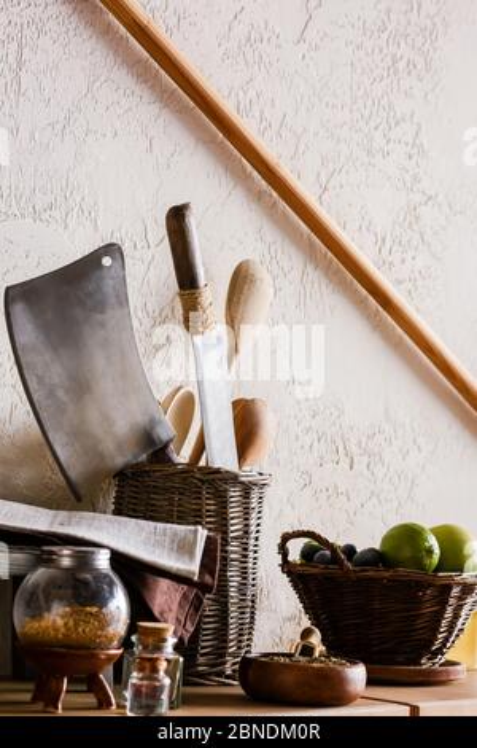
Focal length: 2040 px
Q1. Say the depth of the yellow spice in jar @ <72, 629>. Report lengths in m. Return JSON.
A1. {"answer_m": 1.78}

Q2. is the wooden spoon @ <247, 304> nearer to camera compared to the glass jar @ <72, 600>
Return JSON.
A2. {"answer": false}

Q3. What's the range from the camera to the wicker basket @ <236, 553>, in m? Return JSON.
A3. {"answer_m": 2.05}

